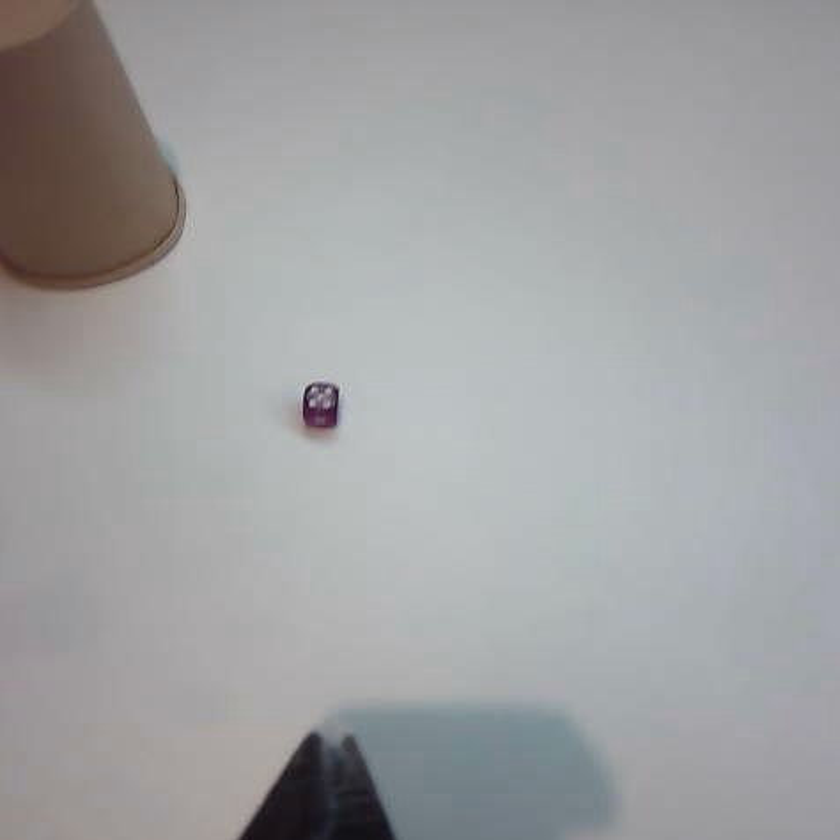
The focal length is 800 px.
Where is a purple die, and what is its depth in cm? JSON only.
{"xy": [321, 397], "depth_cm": 27.4}
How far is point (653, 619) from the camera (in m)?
0.258
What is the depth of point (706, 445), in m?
0.286
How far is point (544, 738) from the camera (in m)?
0.241
